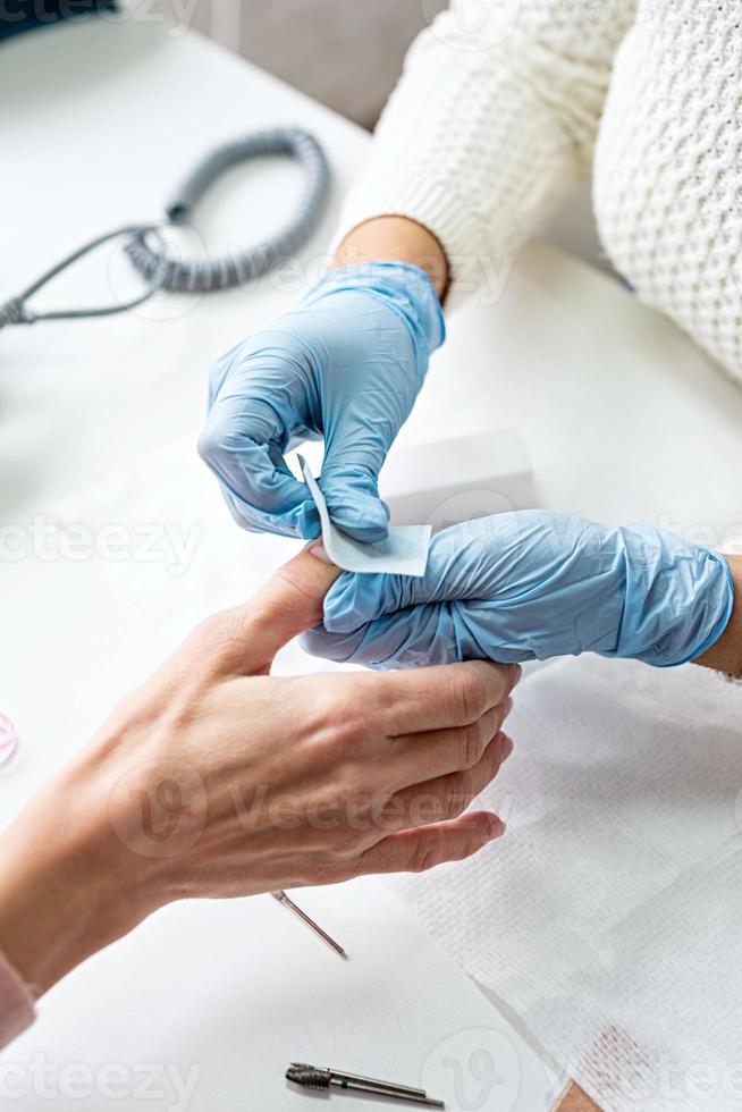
How long is the white napkin @ (374, 553) at its longest point? Answer: 57 mm.
Quick check: how far is the coiled grey cord @ (258, 252) from the metal nail tool @ (309, 921)? Answer: 383 mm.
When you look at this picture and think about how far things are from the camera, which would you say is nearer, the coiled grey cord @ (258, 252) or the blue latex glove @ (532, 596)? Answer: The blue latex glove.
Determine the physical width of the metal nail tool @ (309, 921). Answer: 3 mm.
